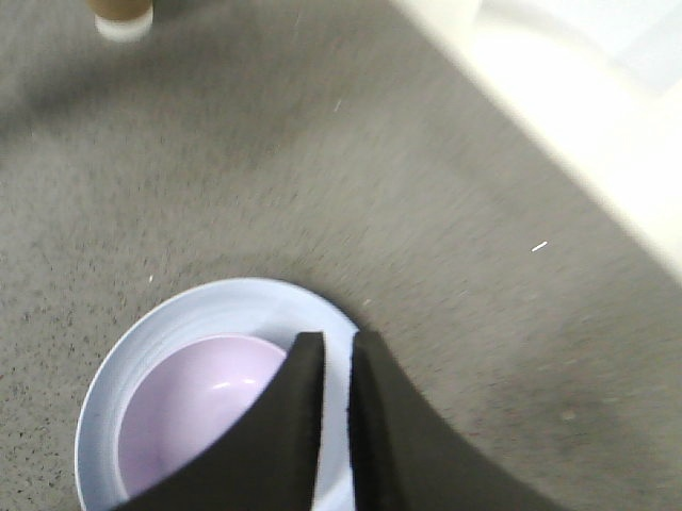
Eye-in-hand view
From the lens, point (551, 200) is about 56.9 centimeters away.
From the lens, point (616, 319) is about 51.5 centimeters away.
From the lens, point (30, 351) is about 41.7 centimeters away.
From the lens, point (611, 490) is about 43.5 centimeters away.
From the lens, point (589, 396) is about 47.2 centimeters away.
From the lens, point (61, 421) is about 39.7 centimeters away.
